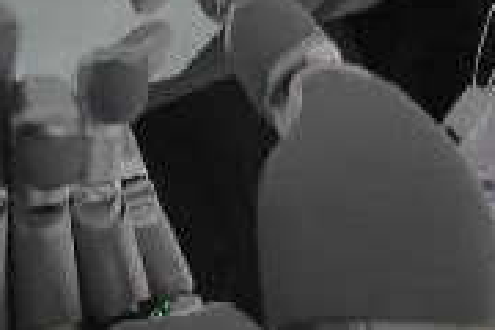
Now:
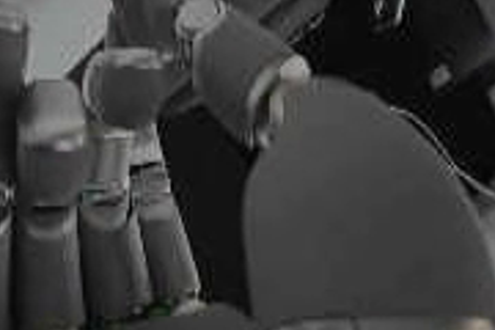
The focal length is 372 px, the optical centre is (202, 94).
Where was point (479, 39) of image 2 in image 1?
out of view
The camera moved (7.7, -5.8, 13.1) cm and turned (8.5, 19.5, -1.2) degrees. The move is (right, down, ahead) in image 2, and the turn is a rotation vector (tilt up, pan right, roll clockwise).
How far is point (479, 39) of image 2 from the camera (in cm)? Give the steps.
Same point in image 1: out of view, so can't triangulate
Depth by eye ≈ 99.5 cm
